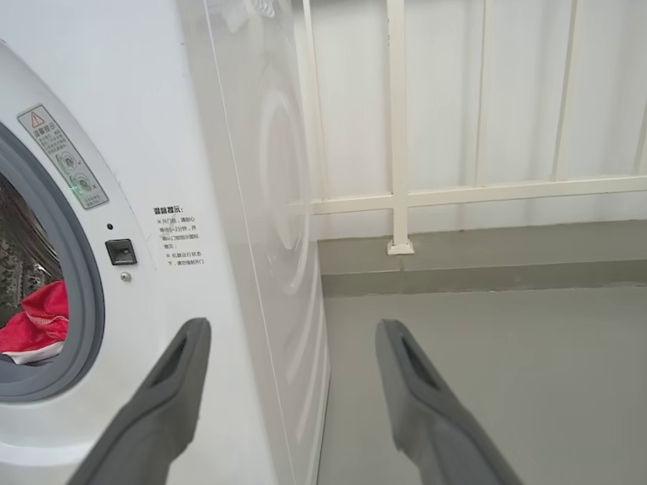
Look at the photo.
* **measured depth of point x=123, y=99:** 10.1 inches
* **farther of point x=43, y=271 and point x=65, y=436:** point x=43, y=271
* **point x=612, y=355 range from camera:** 33.2 inches
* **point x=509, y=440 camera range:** 26.4 inches
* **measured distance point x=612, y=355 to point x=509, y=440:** 13.0 inches
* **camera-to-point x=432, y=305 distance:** 42.2 inches
